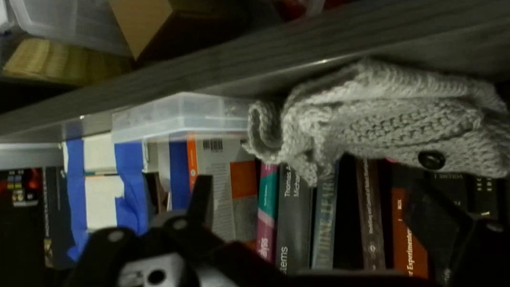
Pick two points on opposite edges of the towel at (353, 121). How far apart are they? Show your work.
True size ≈ 19.4 cm
Opposite edges: (247, 126), (509, 115)
Apparent size = √((509 - 247)² + (126 - 115)²) = 262 px
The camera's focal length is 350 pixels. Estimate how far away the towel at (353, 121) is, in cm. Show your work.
Distance from the camera = focal length · true size / apparent size = 350 · 19.4 / 262 = 25.9 cm
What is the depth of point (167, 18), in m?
0.403
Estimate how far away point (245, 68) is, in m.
0.197
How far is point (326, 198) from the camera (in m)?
0.351
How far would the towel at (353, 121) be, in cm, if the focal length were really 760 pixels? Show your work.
Distance from the camera = focal length · true size / apparent size = 760 · 19.4 / 262 = 56.3 cm
